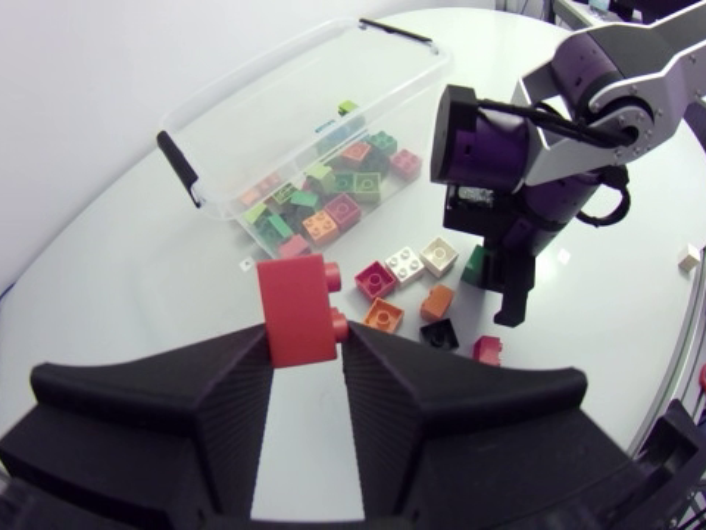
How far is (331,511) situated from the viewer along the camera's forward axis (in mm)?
263

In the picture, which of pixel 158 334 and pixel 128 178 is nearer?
pixel 158 334

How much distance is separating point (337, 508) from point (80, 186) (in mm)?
685

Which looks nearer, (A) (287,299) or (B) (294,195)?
(A) (287,299)

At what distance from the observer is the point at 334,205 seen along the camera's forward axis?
13.23 inches

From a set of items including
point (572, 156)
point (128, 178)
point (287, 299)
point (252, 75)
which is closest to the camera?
point (287, 299)

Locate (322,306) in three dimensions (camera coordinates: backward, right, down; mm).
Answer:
(-92, -8, 12)

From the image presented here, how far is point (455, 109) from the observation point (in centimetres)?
16.5

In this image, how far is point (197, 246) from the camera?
1.387 ft

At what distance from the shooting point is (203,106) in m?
0.313

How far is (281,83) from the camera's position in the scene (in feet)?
1.169

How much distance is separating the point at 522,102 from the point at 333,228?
0.246 metres

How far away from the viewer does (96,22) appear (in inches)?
12.17

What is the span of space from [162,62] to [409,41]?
0.456 meters

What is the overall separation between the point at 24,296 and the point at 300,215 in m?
0.632

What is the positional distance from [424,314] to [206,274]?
272 millimetres

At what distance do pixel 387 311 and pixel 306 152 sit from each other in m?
0.184

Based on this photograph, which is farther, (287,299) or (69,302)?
(69,302)

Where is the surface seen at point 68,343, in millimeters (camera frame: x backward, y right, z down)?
(-371, -436, 136)

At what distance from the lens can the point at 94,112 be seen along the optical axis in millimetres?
416

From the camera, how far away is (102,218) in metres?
0.482

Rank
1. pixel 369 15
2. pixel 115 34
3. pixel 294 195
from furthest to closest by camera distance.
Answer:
pixel 369 15 → pixel 115 34 → pixel 294 195

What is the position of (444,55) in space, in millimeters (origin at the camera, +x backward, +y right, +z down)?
(-280, 100, -207)
